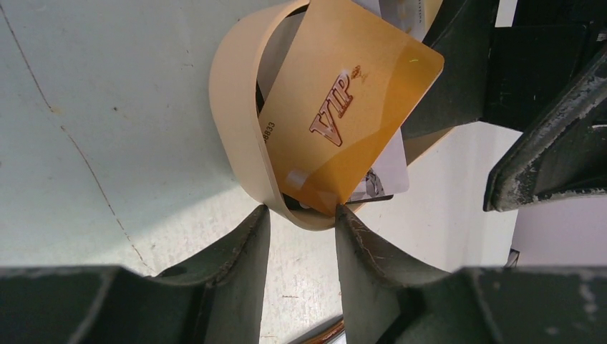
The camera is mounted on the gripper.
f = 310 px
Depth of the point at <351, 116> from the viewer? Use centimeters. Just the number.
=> 13
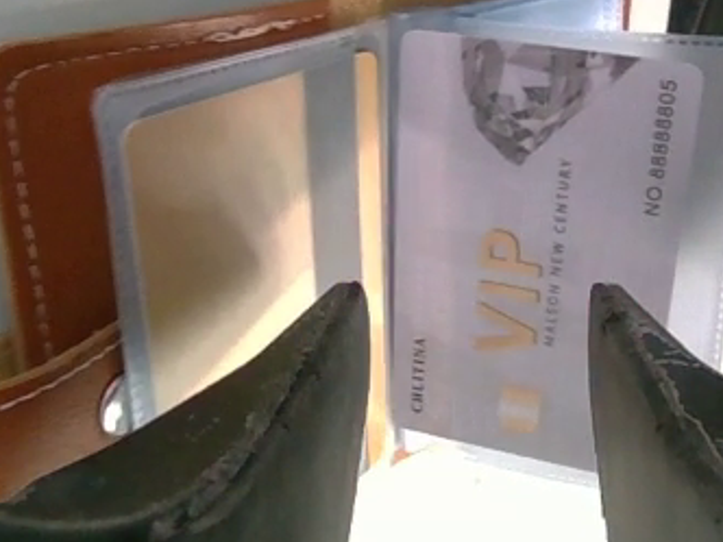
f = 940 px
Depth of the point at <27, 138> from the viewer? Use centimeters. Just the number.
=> 13
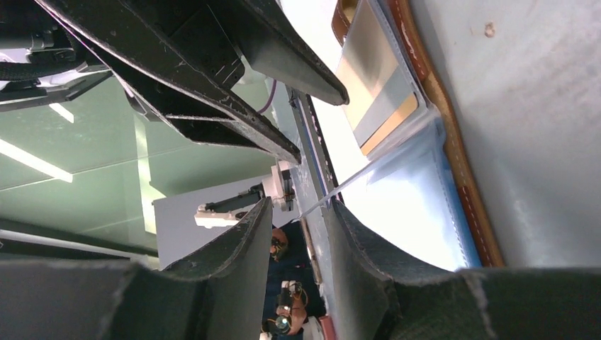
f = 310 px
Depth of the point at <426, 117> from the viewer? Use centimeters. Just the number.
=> 12
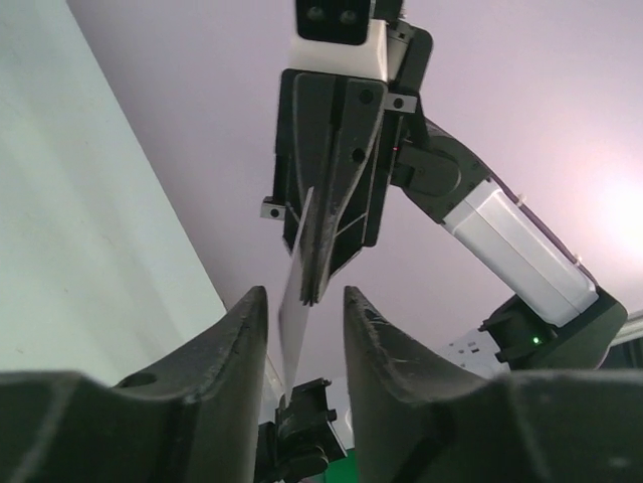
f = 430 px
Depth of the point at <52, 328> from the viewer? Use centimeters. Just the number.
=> 33
